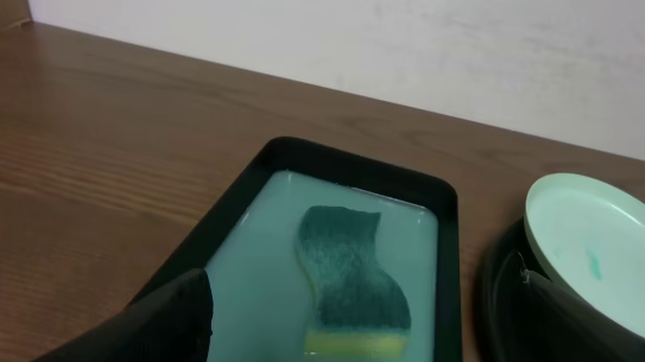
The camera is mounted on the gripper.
how far r the fingers from the sponge
Use mm. Roughly is fine. -> 161
How long is a straight line from the fingertips to the black tray at (543, 330) (mm)? Roughly is fine. -> 42
Lateral offset, tool tip to the white plate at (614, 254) (mm)? Roughly is fine. Use signs: + is left. -> -244
What is the forward (approach-axis) distance from the jaw tips to the white plate (mm)? Roughly is fine. -> 220
